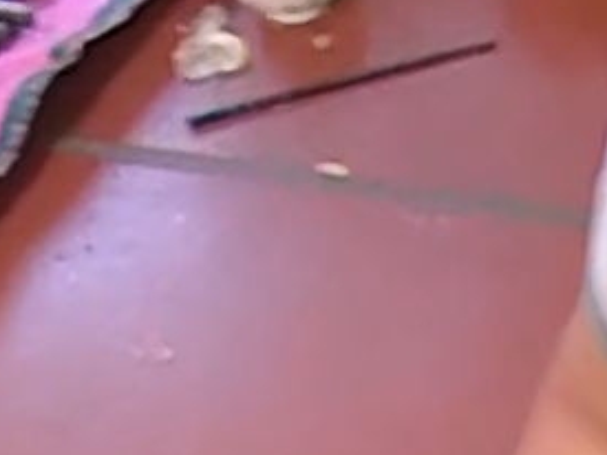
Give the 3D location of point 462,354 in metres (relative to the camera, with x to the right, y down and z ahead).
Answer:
(0.101, 0.080, 0.913)

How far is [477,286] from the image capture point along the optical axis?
93.4cm

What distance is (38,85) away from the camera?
0.96m

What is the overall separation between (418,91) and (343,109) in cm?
5.4

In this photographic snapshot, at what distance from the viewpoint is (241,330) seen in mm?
910

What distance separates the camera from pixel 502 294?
93.3 cm

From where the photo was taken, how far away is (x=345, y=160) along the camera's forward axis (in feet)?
3.20

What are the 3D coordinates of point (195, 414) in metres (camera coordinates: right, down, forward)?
(-0.066, 0.114, 0.880)

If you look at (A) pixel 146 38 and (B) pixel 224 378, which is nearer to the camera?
(B) pixel 224 378

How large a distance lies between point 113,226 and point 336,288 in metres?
0.15

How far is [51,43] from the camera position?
3.485 feet

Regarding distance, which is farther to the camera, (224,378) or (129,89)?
(129,89)

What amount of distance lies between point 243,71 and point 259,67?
1.3 centimetres

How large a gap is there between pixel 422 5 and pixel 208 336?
1.174 feet

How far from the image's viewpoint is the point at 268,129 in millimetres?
1007

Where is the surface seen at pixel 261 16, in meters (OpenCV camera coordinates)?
(-0.031, -0.158, 1.066)

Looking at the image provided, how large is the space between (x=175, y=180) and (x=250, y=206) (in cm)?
6.0

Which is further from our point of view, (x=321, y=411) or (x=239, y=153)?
(x=239, y=153)

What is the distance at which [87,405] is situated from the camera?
0.86m

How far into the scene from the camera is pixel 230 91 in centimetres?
104.0

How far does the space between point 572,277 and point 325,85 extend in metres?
0.22
